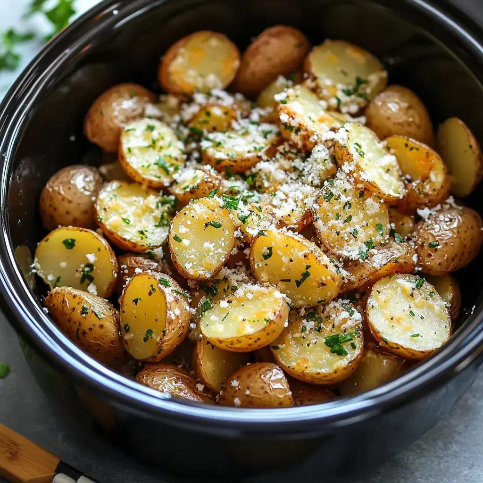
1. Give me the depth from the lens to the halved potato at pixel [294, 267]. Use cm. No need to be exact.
47 centimetres
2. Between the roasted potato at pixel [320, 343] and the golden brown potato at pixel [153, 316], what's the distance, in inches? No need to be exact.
3 inches
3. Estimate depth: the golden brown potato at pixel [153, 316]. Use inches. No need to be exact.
18 inches
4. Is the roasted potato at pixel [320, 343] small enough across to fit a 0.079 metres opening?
yes
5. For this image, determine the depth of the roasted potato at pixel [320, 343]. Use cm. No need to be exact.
47 centimetres
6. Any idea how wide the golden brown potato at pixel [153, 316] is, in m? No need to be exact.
0.03 metres
